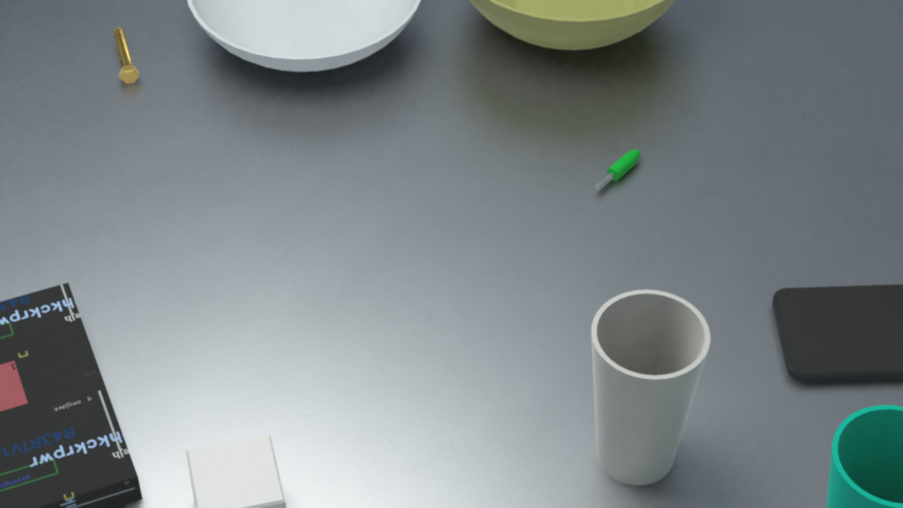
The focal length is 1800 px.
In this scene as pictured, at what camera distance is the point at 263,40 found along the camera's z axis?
1.354 meters

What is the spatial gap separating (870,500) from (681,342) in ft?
0.506

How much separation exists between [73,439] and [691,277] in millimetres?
414

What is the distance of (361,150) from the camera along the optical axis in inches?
50.30

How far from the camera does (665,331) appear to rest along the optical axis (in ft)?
3.444

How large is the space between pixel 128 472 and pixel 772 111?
544mm

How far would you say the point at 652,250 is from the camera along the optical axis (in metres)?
1.212

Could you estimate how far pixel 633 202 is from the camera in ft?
4.077

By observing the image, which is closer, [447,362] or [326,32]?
[447,362]

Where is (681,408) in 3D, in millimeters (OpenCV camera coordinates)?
(131, 88, 1025)

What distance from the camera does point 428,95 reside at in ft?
4.326

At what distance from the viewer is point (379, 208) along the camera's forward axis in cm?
123.8

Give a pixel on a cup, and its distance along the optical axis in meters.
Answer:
(642,401), 1.008 meters

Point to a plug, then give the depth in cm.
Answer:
(620, 167), 125.3 cm

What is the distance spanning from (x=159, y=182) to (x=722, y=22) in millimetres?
447

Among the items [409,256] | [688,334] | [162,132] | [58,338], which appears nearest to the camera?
[688,334]

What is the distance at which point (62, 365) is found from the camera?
43.69 inches

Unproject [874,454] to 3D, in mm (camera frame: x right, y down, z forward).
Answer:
(237, 112, 1008)

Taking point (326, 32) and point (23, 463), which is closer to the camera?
point (23, 463)
